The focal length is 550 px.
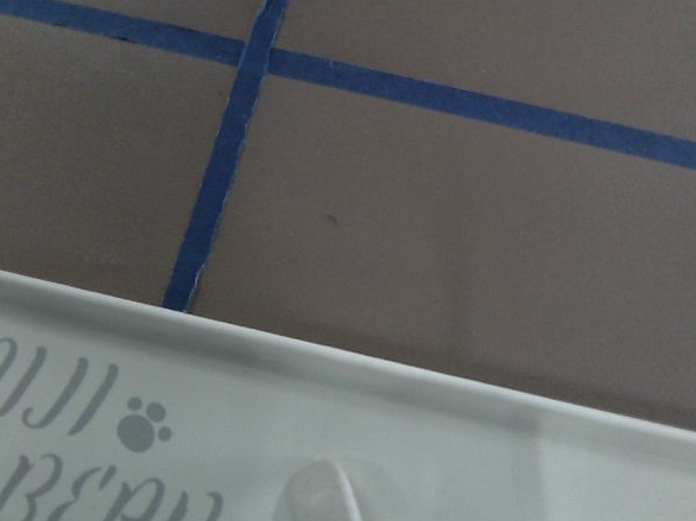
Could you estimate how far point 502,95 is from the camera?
0.626ft

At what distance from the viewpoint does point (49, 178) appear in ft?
0.615

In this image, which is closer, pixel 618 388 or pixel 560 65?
pixel 618 388

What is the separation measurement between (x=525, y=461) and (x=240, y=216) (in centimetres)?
11.7

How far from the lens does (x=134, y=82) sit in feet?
0.638

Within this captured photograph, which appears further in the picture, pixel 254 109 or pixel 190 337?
pixel 254 109

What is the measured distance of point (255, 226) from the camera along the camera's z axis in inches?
7.19

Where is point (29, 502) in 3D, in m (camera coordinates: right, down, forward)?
(-0.093, 0.071, 0.161)

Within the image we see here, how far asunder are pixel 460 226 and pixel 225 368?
0.088 m

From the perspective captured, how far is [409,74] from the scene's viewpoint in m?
0.193

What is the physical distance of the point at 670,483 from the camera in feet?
0.521

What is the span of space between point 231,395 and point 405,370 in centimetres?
5.4

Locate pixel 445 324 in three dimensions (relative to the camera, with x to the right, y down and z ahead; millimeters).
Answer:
(31, 20, 174)

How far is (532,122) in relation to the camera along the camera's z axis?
189 millimetres

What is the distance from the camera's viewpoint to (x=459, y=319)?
0.572 ft

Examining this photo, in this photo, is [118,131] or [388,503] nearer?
[388,503]

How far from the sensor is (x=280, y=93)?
19.3cm

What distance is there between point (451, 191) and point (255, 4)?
3.85 inches

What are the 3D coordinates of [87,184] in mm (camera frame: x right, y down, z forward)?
(-87, -25, 187)

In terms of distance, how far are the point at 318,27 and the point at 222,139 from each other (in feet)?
0.174

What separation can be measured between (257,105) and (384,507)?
0.448 feet
